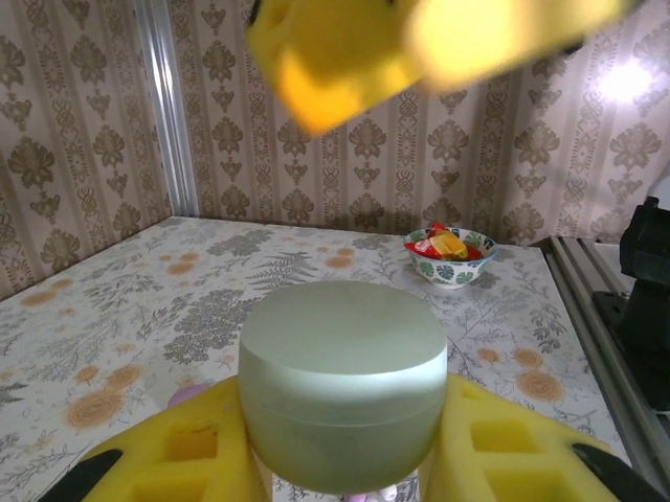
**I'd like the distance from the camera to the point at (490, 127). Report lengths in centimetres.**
66.6 centimetres, roughly.

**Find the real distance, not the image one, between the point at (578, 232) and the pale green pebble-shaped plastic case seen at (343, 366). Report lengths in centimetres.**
The distance is about 75.5 centimetres.

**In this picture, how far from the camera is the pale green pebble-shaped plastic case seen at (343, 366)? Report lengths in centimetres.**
The pale green pebble-shaped plastic case seen at (343, 366) sits about 6.2 centimetres away.

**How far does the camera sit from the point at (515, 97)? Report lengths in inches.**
It's roughly 25.1 inches from the lens.

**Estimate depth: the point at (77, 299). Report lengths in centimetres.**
Roughly 53.4 centimetres from the viewpoint.

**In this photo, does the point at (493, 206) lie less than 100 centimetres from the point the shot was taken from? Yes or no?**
Yes

